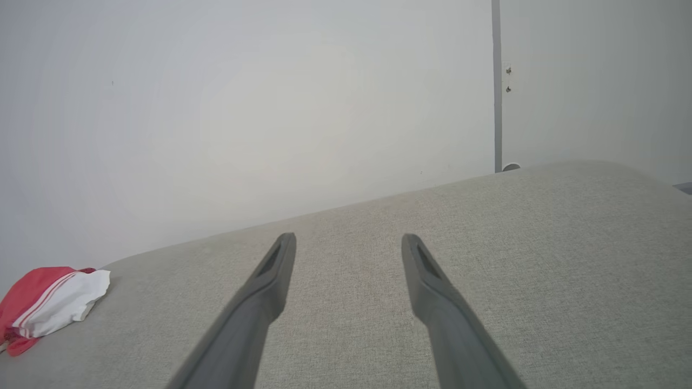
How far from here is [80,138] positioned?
2.052ft

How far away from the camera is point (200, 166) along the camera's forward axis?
64.7 cm

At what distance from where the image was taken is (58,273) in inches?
18.36

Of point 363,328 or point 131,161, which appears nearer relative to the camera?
point 363,328

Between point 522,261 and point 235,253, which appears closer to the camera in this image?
point 522,261

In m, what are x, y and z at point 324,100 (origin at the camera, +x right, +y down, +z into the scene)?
(-0.043, -0.192, 0.558)

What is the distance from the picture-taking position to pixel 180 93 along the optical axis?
1.854 ft

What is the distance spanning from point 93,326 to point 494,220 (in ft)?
1.874

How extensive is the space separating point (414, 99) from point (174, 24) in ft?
1.603

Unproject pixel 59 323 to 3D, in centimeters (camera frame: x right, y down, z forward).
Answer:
(-44.9, 20.5, 39.7)

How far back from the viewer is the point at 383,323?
0.248m

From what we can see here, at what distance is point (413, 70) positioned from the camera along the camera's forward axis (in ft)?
1.709

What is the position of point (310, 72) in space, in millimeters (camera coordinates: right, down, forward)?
(-69, -240, 534)

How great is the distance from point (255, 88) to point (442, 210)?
43.8 cm

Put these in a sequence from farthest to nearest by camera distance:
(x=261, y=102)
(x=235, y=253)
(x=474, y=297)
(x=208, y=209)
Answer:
(x=208, y=209)
(x=261, y=102)
(x=235, y=253)
(x=474, y=297)

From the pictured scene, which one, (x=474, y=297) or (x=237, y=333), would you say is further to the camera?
(x=474, y=297)

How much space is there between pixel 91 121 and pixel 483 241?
2.744 ft

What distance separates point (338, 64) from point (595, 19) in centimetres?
50.4

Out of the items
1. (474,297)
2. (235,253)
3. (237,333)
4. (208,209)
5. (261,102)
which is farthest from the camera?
(208,209)

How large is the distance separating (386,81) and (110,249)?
92.7 centimetres

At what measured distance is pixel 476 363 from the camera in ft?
0.201

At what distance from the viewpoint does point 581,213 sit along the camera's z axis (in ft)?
0.995

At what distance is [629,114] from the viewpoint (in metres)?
0.572
